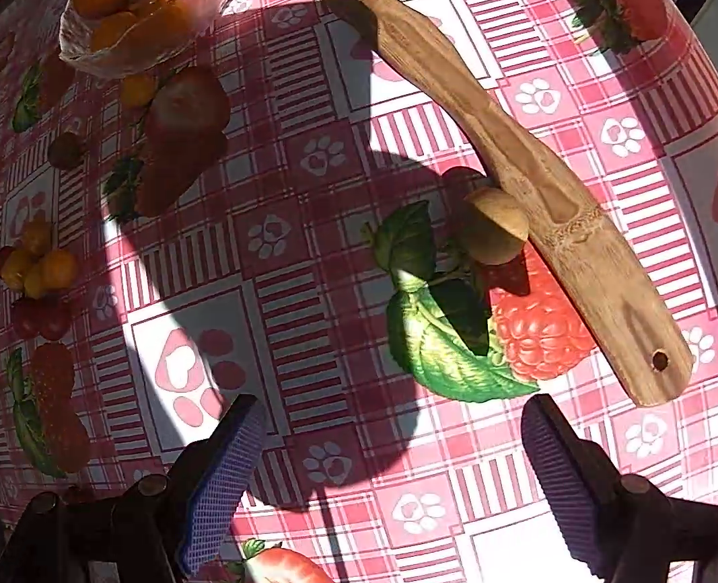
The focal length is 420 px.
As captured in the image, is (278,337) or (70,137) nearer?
(278,337)

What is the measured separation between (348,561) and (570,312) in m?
0.136

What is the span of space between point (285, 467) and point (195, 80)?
0.196 metres

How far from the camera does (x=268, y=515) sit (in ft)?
0.512

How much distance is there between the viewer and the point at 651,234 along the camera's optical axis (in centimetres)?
13.4

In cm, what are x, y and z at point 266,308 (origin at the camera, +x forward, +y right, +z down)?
(16.5, -3.7, 0.7)

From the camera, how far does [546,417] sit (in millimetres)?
93

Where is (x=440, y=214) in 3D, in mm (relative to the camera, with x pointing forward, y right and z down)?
(157, 31, -30)

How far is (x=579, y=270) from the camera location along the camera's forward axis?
135 millimetres

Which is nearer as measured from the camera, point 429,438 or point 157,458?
point 429,438

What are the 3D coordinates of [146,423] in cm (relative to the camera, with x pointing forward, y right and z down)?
(17.2, -10.2, 6.2)

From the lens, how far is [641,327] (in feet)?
0.418

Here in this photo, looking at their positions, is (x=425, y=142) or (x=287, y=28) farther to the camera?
(x=287, y=28)

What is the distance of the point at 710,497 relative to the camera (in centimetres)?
11.5

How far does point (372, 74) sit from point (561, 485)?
17.4 cm

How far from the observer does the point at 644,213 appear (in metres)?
0.135

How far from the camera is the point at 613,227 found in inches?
5.25

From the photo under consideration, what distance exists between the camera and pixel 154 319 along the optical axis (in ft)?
0.579

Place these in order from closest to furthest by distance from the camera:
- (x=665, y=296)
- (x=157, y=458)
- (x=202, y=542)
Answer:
(x=202, y=542) < (x=665, y=296) < (x=157, y=458)

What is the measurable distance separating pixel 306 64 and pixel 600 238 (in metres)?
0.152

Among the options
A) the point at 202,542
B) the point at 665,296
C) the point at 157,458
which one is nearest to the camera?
the point at 202,542

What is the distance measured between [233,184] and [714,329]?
215mm

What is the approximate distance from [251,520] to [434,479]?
8.2 centimetres
